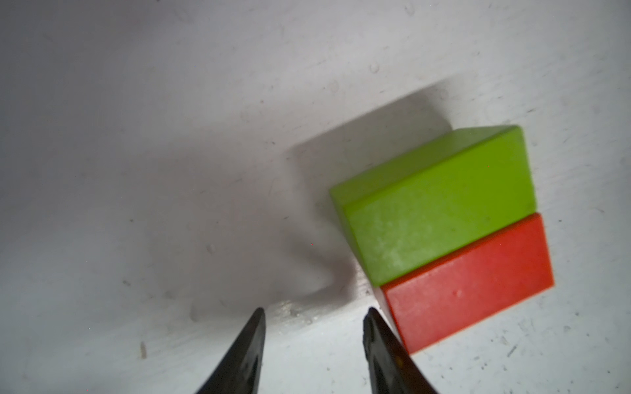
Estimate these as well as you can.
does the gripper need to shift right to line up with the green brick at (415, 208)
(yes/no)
yes
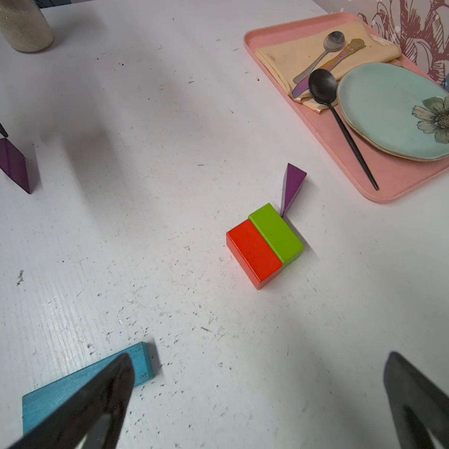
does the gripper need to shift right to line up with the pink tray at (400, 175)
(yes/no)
yes
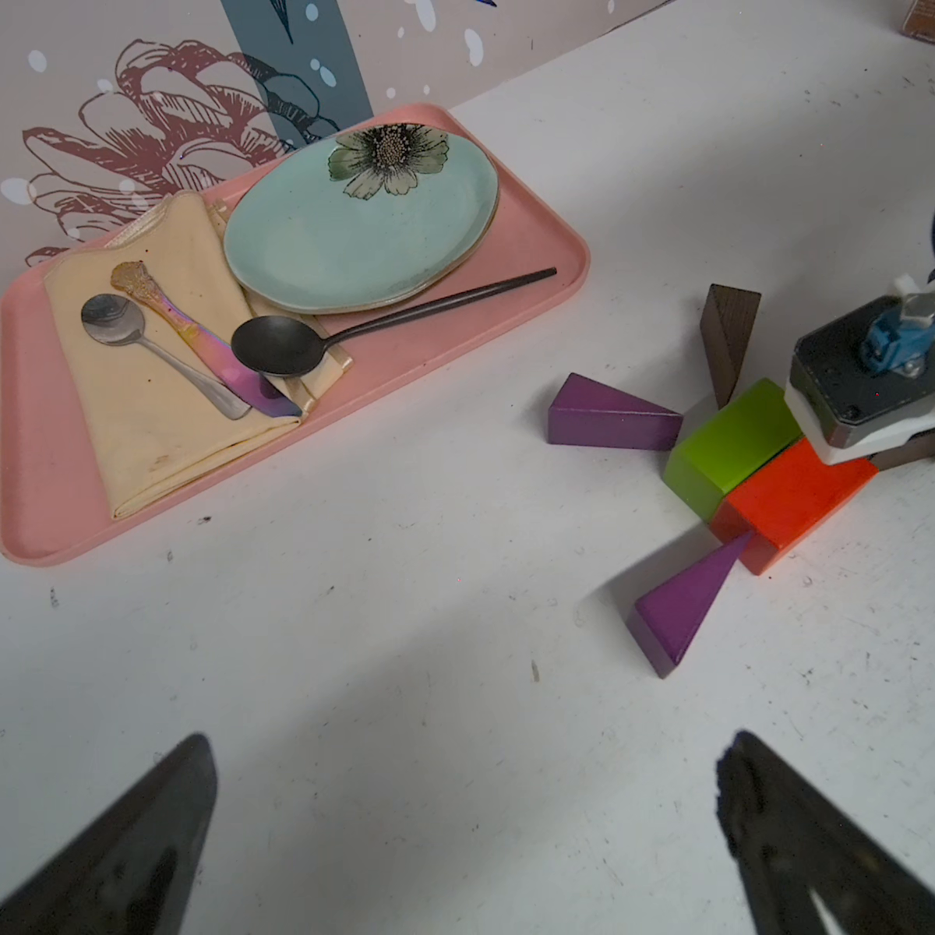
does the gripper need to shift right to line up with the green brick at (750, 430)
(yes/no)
yes
